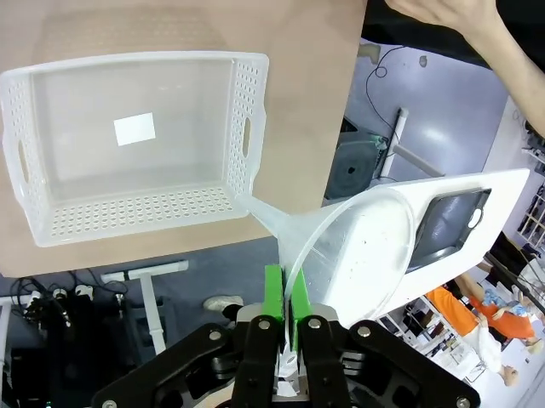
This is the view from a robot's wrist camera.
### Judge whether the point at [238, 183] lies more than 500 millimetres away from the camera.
nope

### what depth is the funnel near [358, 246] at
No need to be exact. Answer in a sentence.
Seen from the camera, the funnel near [358, 246] lies at a depth of 170 millimetres.

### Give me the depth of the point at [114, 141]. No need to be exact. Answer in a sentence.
The point at [114, 141] lies at roughly 353 millimetres from the camera.

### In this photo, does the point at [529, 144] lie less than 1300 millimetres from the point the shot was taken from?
nope

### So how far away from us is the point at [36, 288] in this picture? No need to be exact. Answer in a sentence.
The image puts the point at [36, 288] at a depth of 1281 millimetres.

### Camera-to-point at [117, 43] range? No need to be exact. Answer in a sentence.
The depth of the point at [117, 43] is 290 millimetres.

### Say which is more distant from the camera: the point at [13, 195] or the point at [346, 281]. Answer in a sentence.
Between the point at [13, 195] and the point at [346, 281], the greater distance from the camera belongs to the point at [13, 195].

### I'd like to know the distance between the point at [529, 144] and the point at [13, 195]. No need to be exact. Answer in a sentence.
The segment joining the point at [529, 144] and the point at [13, 195] has a length of 4365 millimetres.

